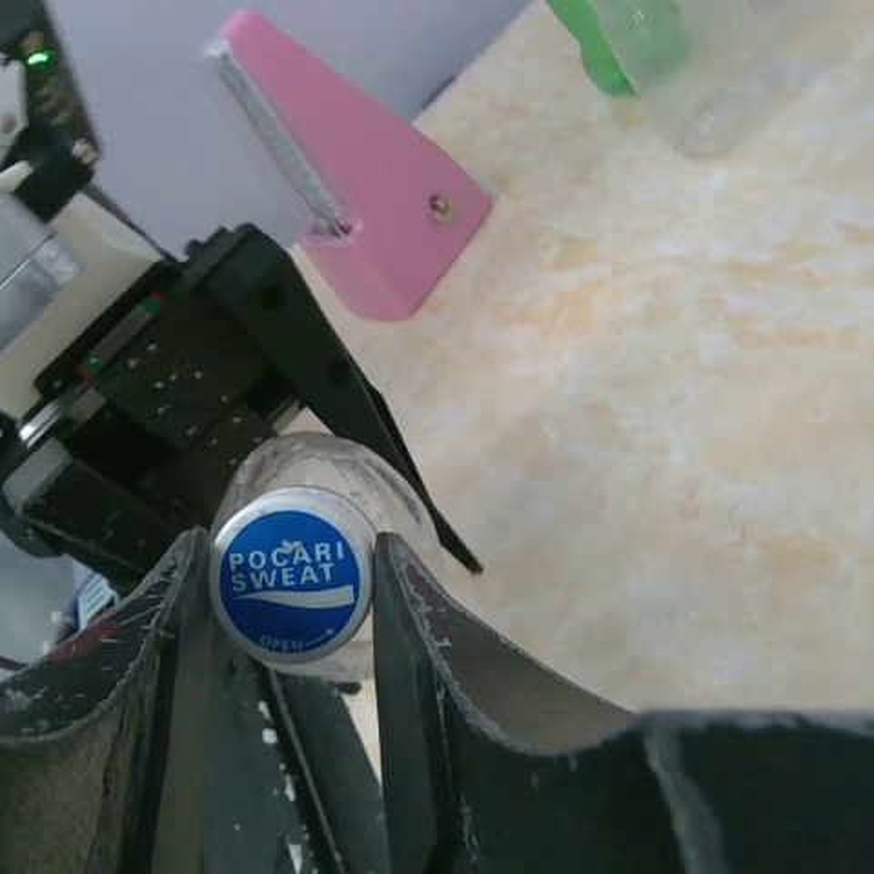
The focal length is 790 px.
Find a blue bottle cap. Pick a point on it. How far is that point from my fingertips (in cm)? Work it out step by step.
Where the fingertips would meet: pixel (299, 551), depth ≈ 14.9 cm
Blue bottle cap: pixel (290, 574), depth ≈ 13.0 cm
Forward = object depth − fingertip depth = 13.0 − 14.9 = -1.9 cm
Right of the fingertips ≈ -0.1 cm
Down from the fingertips ≈ 0.1 cm
Distance = √(forward² + right² + down²) = √((-1.9)² + (-0.1)² + 0.1²) = 1.9 cm
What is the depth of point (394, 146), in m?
0.496
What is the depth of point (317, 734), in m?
0.373
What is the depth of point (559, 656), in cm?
30.8
